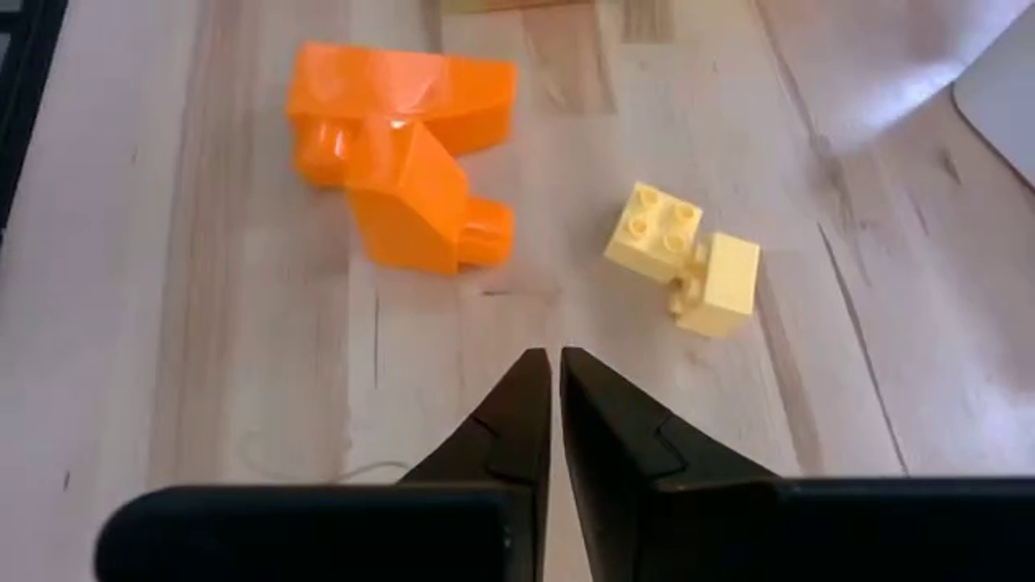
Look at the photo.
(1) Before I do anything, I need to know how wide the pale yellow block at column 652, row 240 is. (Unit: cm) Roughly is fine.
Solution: roughly 3 centimetres
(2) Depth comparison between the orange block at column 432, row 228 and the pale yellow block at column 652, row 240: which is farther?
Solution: the pale yellow block
